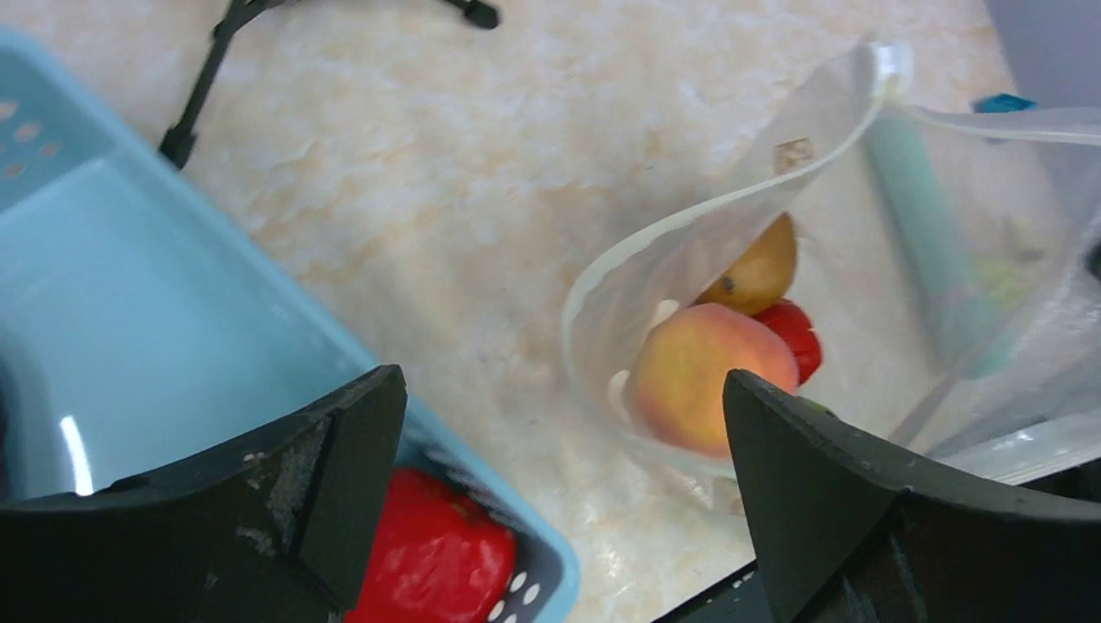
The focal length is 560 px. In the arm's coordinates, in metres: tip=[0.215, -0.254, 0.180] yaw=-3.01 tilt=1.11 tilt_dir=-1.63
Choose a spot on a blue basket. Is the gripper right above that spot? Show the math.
Blue basket: pixel (159, 323)
Spot straight below the gripper: (446, 405)
Offset right in the picture ≈ -0.135 m
Offset up in the picture ≈ 0.034 m
Picture right, in the arm's axes = (cos(yaw), sin(yaw)) = (cos(-3.01), sin(-3.01)) = (-0.991, -0.131)
Picture up, in the arm's axes = (-sin(yaw), cos(yaw)) = (0.131, -0.991)
Move = offset right × picture right + offset up × picture up = -0.135 × (-0.991, -0.131) + 0.034 × (0.131, -0.991) = (0.138, -0.016) m
Target = tip + move = (0.215, -0.254) + (0.138, -0.016) = (0.353, -0.270) m
Distance to move = √(0.138² + (-0.016)²) = 0.139 m
Lined up (within 0.02 m)? 0.139 ≥ 0.02, so no
